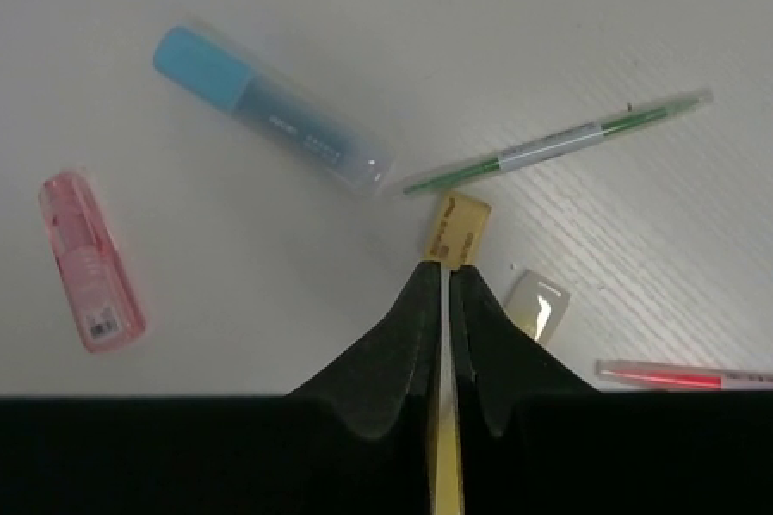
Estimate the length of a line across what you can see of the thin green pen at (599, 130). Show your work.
Real span: about 14.5 cm
Opposite edges: (408, 194), (710, 93)
Apparent span = sqrt((710 - 408)^2 + (194 - 93)^2) = 318 px
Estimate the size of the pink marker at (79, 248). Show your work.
Real span: about 8.6 cm
Opposite edges: (52, 178), (119, 346)
Apparent span = sqrt((119 - 52)^2 + (346 - 178)^2) = 181 px
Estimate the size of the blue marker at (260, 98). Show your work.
Real span: about 11.7 cm
Opposite edges: (163, 40), (384, 174)
Apparent span = sqrt((384 - 163)^2 + (174 - 40)^2) = 258 px
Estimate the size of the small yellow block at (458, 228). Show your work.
Real span: about 3.2 cm
Opposite edges: (446, 265), (469, 197)
Apparent span = sqrt((469 - 446)^2 + (265 - 197)^2) = 72 px
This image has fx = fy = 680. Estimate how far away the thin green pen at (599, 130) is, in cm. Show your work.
Depth = focal length * real span / apparent span = 680 * 14.5 / 318 = 31.0 cm
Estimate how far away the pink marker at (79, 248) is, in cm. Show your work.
Depth = focal length * real span / apparent span = 680 * 8.6 / 181 = 32.3 cm
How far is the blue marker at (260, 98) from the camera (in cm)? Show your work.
Depth = focal length * real span / apparent span = 680 * 11.7 / 258 = 30.8 cm
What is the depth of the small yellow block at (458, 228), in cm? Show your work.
Depth = focal length * real span / apparent span = 680 * 3.2 / 72 = 30.2 cm
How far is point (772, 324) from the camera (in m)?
0.300
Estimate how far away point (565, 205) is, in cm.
30.8
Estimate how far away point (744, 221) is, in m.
0.303
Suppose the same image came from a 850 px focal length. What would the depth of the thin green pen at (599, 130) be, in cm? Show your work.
Depth = focal length * real span / apparent span = 850 * 14.5 / 318 = 38.8 cm
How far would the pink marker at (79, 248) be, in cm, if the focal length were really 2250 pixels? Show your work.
Depth = focal length * real span / apparent span = 2250 * 8.6 / 181 = 106.9 cm
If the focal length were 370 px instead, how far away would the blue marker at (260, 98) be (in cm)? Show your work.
Depth = focal length * real span / apparent span = 370 * 11.7 / 258 = 16.8 cm
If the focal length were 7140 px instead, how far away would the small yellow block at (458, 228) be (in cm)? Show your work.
Depth = focal length * real span / apparent span = 7140 * 3.2 / 72 = 317.3 cm
